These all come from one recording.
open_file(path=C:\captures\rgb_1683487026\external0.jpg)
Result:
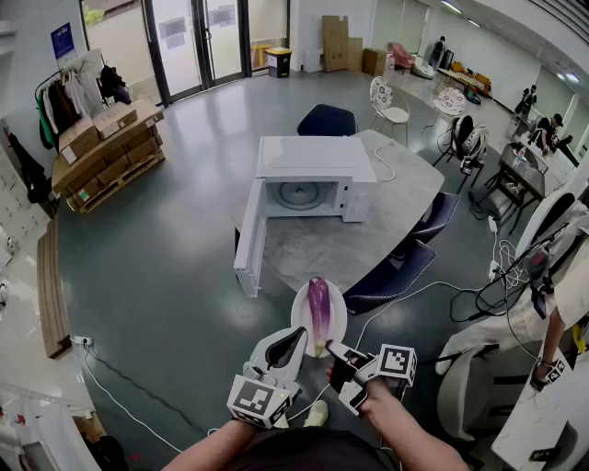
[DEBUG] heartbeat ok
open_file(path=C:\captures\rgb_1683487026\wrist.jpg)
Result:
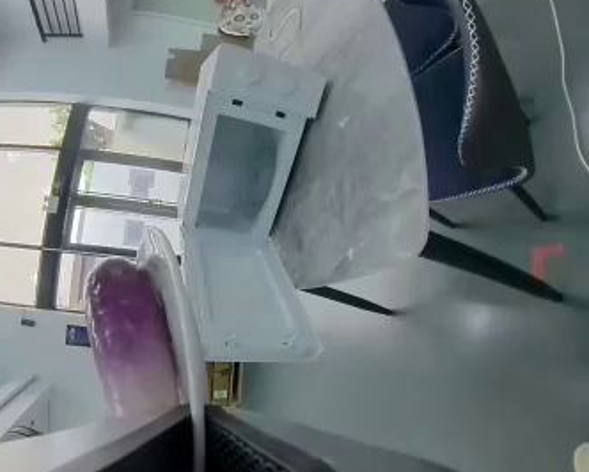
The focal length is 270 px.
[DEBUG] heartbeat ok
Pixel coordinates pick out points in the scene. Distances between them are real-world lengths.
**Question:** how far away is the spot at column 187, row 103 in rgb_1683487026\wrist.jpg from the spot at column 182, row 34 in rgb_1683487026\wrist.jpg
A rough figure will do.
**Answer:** approximately 5 feet

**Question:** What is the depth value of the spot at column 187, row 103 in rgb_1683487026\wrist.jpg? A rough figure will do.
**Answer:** approximately 12 feet

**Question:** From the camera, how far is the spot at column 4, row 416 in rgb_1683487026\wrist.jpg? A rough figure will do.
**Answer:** approximately 4 feet

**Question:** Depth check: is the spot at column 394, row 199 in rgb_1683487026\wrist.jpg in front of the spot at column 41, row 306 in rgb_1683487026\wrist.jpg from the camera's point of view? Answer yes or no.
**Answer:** yes

